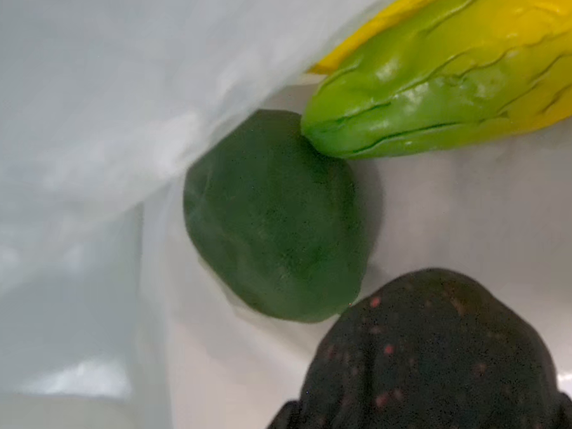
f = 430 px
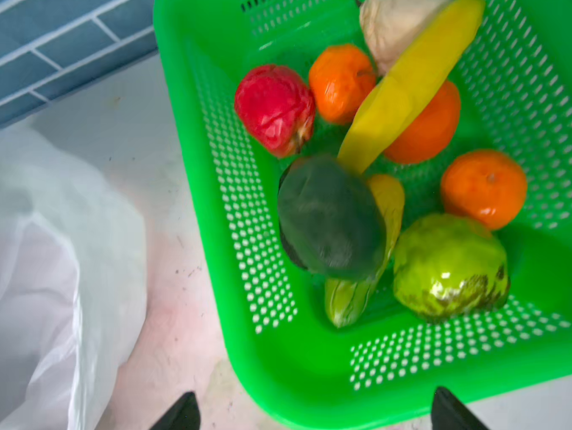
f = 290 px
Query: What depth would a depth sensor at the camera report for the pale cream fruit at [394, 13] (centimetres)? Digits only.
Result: 23.3
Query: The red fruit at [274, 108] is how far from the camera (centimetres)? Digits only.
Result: 24.9
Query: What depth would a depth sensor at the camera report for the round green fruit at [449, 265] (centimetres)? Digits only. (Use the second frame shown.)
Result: 17.4
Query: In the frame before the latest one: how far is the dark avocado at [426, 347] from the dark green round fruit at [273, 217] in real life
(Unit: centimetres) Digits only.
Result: 9.5
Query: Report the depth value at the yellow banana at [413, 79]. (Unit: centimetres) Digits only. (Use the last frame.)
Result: 19.4
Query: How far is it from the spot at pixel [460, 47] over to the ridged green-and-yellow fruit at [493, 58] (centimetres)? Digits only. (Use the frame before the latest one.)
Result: 1.1
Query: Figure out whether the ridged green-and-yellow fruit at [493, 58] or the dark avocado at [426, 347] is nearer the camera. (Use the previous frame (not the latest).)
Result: dark avocado
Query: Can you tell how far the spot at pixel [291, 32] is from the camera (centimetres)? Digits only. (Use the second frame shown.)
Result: 33.4
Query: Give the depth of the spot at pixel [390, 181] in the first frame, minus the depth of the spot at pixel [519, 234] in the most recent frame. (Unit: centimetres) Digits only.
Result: -3.6
